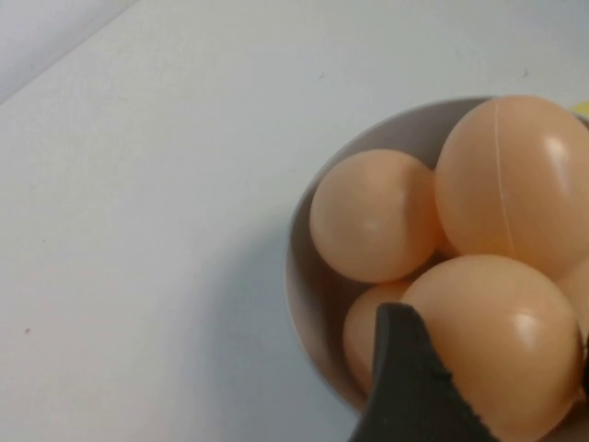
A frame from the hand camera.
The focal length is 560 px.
(1) Depth check: is the spot at (2, 212) in front of the bowl at (300, 276) from the camera's point of view?
(A) No (B) Yes
Solution: (A) No
(2) Can you tell if the spot at (154, 367) is more than 40 centimeters away from the camera?
(A) No (B) Yes
Solution: (A) No
(3) What's the 3D distance the spot at (392, 342) to the bowl at (300, 276)?
(A) 5.3 centimeters (B) 9.6 centimeters
Solution: (B) 9.6 centimeters
(4) Please compute the straight-line distance between the spot at (154, 367) and the spot at (2, 212).
(A) 14.0 centimeters (B) 43.1 centimeters (C) 24.6 centimeters
Solution: (A) 14.0 centimeters
